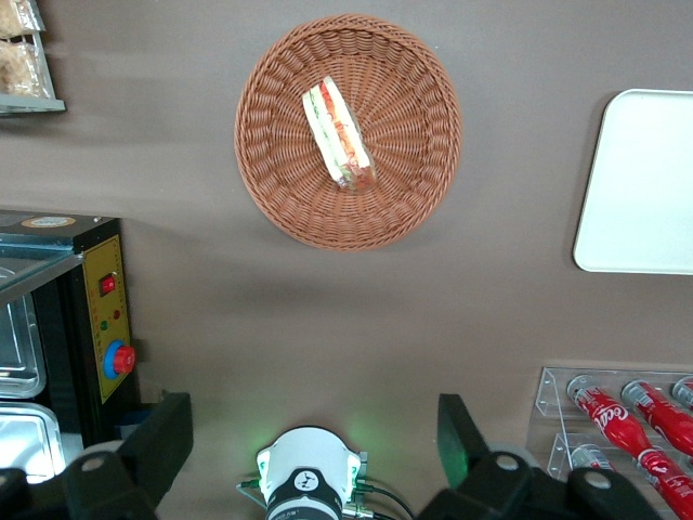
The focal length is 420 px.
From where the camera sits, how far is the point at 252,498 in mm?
799

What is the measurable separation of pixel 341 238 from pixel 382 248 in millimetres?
83

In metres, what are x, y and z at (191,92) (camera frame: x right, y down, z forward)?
(-0.216, -0.236, 0.570)

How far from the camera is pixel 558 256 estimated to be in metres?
0.655

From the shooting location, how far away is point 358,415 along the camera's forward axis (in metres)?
0.746

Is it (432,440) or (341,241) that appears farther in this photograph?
(432,440)

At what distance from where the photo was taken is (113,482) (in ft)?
0.318

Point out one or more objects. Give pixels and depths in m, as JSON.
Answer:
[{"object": "basket", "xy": [271, 184], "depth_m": 0.585}, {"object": "sandwich", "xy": [338, 132], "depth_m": 0.496}]

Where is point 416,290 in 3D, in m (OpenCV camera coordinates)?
(0.107, 0.040, 0.671)

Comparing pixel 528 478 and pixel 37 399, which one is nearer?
pixel 528 478

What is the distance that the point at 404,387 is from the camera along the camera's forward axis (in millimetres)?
728

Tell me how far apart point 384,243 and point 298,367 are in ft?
0.907

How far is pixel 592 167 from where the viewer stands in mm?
609

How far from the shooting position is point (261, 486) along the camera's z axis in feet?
2.311

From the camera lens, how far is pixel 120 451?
0.113 metres

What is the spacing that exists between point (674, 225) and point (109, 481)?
78.4 cm

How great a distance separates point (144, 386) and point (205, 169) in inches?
15.46

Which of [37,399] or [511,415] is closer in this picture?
[37,399]
